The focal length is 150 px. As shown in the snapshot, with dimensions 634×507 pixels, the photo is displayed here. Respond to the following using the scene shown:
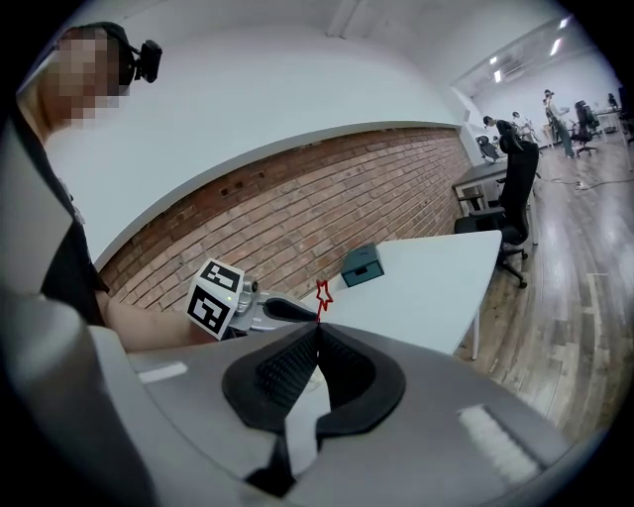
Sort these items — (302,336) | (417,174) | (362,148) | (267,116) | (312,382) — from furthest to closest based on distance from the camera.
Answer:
(417,174) → (362,148) → (267,116) → (312,382) → (302,336)

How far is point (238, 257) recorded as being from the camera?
2.020 feet

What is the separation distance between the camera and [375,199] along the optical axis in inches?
33.42

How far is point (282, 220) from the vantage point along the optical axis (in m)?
0.680

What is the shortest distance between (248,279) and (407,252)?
583 mm

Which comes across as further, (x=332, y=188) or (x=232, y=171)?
(x=332, y=188)

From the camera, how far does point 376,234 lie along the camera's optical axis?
84.3 centimetres

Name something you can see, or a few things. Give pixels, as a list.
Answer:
- star (322, 292)

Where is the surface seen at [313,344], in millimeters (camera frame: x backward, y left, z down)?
(-95, 5, 66)

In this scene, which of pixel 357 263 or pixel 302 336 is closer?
pixel 302 336

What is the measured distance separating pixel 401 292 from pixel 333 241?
17.49 inches

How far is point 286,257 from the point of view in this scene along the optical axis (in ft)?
2.240

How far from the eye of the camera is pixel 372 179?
0.847 m

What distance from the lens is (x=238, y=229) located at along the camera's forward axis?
617 mm

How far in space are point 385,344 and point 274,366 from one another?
0.200 ft

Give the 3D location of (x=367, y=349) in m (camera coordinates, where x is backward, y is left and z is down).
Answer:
(-0.069, -0.025, 0.052)

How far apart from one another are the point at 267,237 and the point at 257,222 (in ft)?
0.278

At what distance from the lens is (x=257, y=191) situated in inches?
25.33
